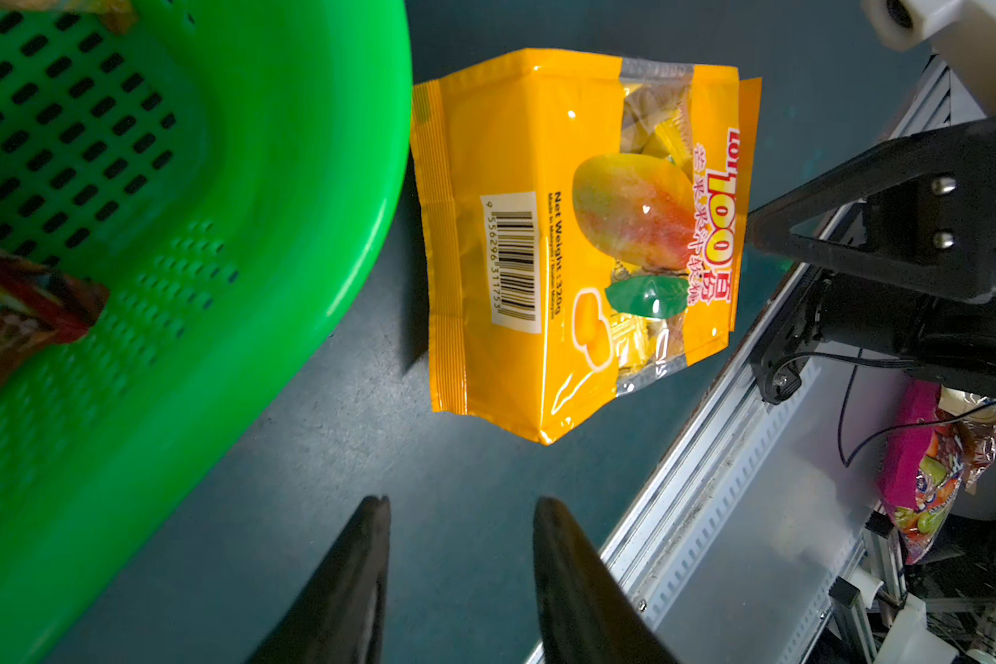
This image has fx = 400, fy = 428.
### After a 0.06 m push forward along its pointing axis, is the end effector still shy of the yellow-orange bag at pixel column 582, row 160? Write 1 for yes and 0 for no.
1

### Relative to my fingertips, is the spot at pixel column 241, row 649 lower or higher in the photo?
Lower.

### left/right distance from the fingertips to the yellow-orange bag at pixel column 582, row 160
40 mm to the right.

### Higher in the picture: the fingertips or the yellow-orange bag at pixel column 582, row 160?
The yellow-orange bag at pixel column 582, row 160.

